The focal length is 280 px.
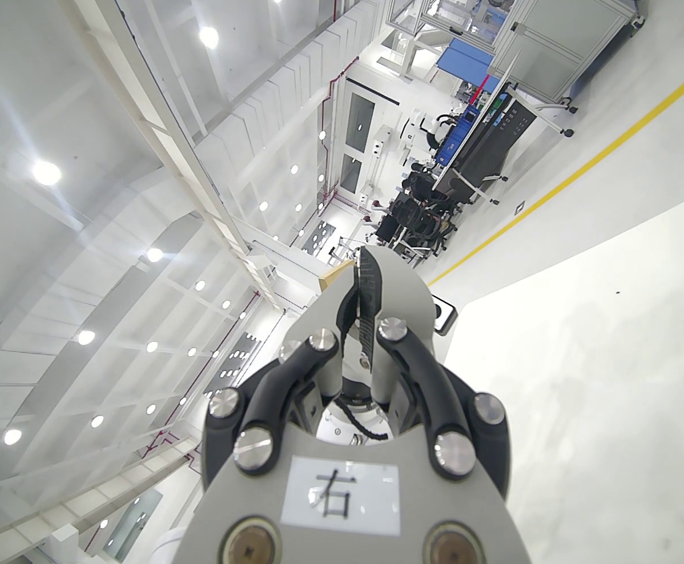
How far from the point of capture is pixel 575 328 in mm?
354

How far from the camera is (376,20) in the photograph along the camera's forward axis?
5168 mm

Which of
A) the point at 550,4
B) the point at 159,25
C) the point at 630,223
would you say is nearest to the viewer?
the point at 630,223

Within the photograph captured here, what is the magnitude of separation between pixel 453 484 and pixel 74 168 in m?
4.309

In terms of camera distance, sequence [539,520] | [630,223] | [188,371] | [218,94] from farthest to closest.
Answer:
1. [188,371]
2. [218,94]
3. [630,223]
4. [539,520]

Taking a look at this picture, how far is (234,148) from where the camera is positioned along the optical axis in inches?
162.99

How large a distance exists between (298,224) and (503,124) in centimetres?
574.7

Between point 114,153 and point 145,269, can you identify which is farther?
point 145,269

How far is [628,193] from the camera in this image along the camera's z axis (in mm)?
1332

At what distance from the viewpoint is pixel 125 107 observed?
2698mm

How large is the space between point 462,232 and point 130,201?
462.1cm

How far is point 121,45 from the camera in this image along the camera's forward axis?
2027 millimetres

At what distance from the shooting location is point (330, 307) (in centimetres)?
11.7

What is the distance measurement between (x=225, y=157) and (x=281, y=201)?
272.7cm

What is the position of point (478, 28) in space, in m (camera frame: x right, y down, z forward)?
(2.246, -4.148, 3.952)

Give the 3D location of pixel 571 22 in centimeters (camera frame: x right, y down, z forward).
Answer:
(191.7, -215.3, 189.8)

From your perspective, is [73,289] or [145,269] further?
[145,269]

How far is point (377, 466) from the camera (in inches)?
2.61

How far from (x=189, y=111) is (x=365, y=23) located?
4108 mm

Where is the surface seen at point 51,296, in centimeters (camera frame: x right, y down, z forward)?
(-334.9, 18.1, 293.6)

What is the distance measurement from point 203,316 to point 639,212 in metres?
6.965

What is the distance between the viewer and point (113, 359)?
14.854 feet

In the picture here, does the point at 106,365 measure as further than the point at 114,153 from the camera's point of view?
Yes
